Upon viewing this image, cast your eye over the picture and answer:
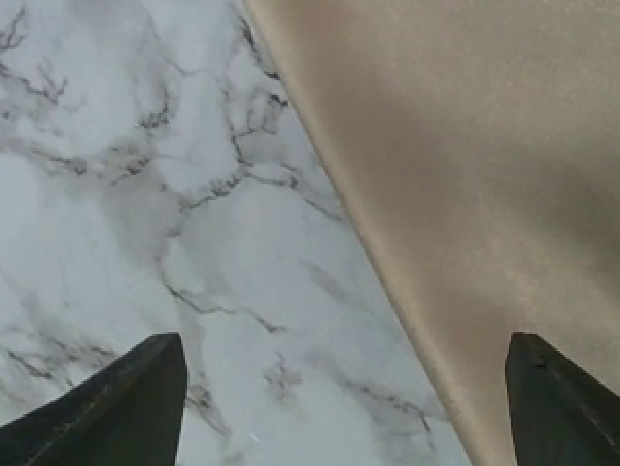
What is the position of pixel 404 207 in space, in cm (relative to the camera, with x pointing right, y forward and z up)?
(2.5, 21.2, 0.7)

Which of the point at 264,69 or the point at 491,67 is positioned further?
the point at 264,69

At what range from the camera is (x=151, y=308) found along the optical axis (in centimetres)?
29.6

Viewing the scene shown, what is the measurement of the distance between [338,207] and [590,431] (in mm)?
144

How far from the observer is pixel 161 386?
5.34 inches

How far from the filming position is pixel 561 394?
10.7cm

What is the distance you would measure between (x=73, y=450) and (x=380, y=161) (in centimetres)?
13.1

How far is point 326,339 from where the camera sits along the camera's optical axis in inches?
9.67

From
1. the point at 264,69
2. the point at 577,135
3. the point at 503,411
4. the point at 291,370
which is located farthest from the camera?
the point at 291,370

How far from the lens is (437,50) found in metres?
0.198

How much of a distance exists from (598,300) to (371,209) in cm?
6.4

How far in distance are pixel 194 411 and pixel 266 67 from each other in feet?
0.424

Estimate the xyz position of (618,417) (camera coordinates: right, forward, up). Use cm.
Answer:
(3.9, 9.8, -2.3)

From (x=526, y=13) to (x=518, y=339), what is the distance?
81mm

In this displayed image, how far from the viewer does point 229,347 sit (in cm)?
27.4

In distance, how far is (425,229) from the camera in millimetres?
210

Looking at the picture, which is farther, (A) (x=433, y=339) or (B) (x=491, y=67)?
(A) (x=433, y=339)

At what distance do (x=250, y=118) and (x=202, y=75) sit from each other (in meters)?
0.022

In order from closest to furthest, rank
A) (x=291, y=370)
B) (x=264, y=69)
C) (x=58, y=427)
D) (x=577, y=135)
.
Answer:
(x=58, y=427), (x=577, y=135), (x=264, y=69), (x=291, y=370)

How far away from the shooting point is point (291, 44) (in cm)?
22.1

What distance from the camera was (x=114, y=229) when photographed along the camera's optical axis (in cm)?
29.9

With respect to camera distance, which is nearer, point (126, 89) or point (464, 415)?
point (464, 415)

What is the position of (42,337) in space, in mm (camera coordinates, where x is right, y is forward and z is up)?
(-111, 346, -43)
